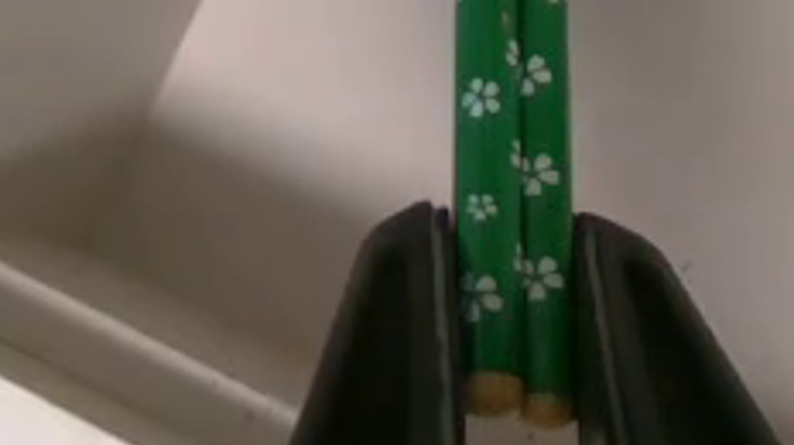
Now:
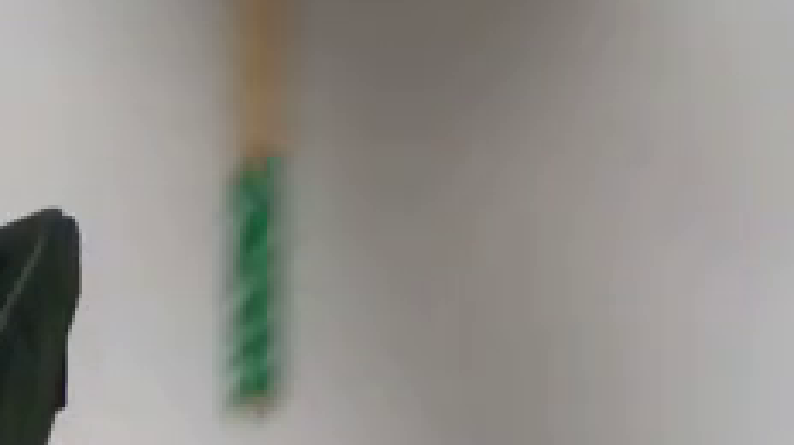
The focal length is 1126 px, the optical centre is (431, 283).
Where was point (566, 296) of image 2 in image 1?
[772, 78]
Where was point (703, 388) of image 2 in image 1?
out of view
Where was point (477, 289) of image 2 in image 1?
[705, 53]
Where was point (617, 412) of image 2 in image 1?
[783, 177]
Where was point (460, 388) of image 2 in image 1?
[667, 124]
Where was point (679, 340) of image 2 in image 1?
out of view
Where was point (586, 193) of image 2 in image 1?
out of view
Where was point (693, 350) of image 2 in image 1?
out of view
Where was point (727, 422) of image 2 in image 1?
out of view
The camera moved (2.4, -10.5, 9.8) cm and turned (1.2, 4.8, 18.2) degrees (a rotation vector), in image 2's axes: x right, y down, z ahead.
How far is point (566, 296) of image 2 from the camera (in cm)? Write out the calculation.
Match in image 1: (772, 78)
Lens distortion: small
With the camera's turn undone = (772, 78) rotated by (-1.2, -4.8, -18.2) degrees = (597, 26)
Parallax in y = 26 − 296 = -270 px
Pixels from centre = 26 − 283 = -257 px
Depth = (focal length × move down − pixels from centre × move ahead) ÷ parallax = (1126 × (-10.5) − (-257) × 9.8) ÷ (-270) = (-11823 − (-2518.6)) ÷ (-270) = -9304.4 ÷ (-270) = 34.5 cm
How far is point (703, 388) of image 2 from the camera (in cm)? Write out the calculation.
Match in image 1: out of view, so can't triangulate
Estimated depth ≈ 33.9 cm
